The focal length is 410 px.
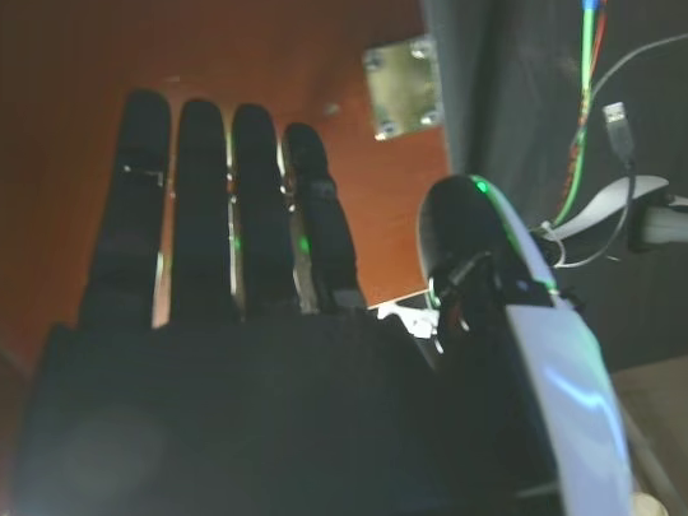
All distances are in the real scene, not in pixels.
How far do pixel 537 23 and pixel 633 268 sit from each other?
0.553 metres

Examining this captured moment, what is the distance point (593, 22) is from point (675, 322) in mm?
896

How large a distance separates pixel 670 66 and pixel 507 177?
0.309m

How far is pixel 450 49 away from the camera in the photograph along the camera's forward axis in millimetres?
633

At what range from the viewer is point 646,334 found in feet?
3.057

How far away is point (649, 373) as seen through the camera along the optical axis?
2166 millimetres

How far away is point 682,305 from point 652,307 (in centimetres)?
7.2

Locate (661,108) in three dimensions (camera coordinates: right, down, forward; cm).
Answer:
(54.6, -25.7, 67.3)

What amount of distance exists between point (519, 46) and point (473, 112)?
11.9 centimetres

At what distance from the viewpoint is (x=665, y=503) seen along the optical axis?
143.0 cm

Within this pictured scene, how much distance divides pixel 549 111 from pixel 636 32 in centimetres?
16.6

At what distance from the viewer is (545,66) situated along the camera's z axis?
651mm

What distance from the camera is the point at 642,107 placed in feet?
2.202

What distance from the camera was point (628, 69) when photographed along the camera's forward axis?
64.1 cm

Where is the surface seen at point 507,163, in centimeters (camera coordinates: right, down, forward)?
(29.6, -17.1, 73.3)

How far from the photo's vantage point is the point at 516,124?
69.7cm

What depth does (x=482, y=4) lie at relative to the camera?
603 millimetres

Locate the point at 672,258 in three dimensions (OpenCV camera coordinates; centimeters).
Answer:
(70.2, 0.0, 83.7)
